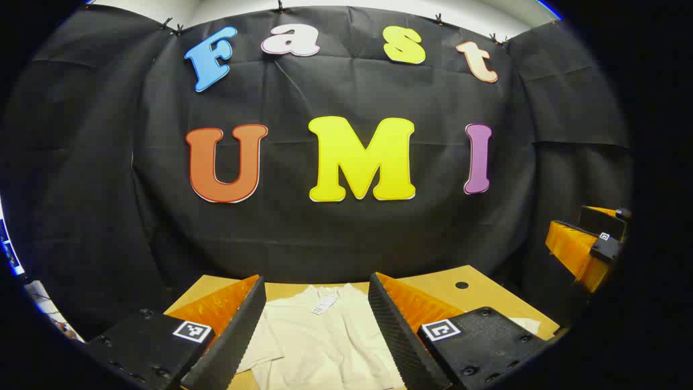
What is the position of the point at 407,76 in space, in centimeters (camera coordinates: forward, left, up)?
(66.4, -24.1, 49.0)

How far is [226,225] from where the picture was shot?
0.639 metres

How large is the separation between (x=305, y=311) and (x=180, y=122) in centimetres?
85.3

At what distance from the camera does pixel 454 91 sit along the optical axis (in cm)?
67.3

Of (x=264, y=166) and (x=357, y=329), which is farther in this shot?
(x=264, y=166)

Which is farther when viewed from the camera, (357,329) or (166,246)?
(166,246)

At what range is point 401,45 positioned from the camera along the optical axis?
648 mm

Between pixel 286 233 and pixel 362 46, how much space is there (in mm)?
830

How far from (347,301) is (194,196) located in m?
0.644

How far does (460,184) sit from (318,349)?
2.346ft

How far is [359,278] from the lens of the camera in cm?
71.3

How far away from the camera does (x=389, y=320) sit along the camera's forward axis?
0.323 feet

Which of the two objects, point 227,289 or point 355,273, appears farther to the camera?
point 355,273

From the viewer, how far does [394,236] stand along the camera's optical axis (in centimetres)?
69.8

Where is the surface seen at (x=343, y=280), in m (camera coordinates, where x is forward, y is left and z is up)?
(0.707, 0.003, -0.342)

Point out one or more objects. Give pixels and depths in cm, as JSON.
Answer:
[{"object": "wooden table", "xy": [471, 295], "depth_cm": 57.2}, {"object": "black cloth wall", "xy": [336, 224], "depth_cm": 67.0}, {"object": "cream short-sleeved garment", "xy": [322, 345], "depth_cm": 37.5}]

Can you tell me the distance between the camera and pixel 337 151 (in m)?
0.639

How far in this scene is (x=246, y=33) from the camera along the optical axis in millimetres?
587
